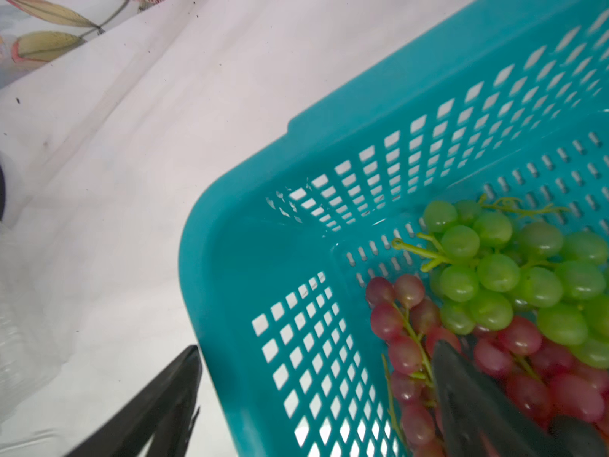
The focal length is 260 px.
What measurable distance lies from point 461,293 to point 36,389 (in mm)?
384

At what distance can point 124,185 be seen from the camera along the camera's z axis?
0.784 feet

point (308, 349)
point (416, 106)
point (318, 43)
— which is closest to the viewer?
point (416, 106)

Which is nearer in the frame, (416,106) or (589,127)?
(416,106)

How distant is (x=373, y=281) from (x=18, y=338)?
35.2cm

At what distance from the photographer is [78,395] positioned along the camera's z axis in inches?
9.78

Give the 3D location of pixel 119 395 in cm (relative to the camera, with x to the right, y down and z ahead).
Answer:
(-16.3, 13.7, 23.7)

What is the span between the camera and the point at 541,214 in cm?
15.4

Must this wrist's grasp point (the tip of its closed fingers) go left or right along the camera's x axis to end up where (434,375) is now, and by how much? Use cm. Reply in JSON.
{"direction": "right", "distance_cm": 4.5}

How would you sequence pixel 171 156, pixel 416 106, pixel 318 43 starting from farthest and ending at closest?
pixel 171 156
pixel 318 43
pixel 416 106

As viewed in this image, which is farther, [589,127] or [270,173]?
[589,127]

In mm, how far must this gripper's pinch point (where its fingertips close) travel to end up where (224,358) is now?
33

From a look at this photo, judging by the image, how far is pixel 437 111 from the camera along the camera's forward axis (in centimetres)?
9.0

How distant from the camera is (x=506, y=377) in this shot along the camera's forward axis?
0.478ft

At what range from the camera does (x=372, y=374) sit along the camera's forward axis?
18.0cm

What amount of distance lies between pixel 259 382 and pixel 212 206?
2.45 inches

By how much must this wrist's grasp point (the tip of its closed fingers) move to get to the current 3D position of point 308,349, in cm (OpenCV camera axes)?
(-0.2, 1.1, 3.8)

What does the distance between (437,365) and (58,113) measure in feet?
1.222

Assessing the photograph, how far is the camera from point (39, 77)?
269mm

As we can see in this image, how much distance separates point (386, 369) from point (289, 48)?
0.769 ft

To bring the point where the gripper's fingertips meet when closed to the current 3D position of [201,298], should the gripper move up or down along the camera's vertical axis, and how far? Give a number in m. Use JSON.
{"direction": "up", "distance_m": 0.025}

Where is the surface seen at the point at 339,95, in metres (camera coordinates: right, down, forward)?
(0.012, -0.041, 0.084)

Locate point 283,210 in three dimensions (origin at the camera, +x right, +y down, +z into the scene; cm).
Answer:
(-0.9, -0.8, 11.5)

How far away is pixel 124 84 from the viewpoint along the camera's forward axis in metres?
0.241

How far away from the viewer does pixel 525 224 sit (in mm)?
156

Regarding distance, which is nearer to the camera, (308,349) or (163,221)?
(308,349)

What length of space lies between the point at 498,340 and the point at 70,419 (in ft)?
1.190
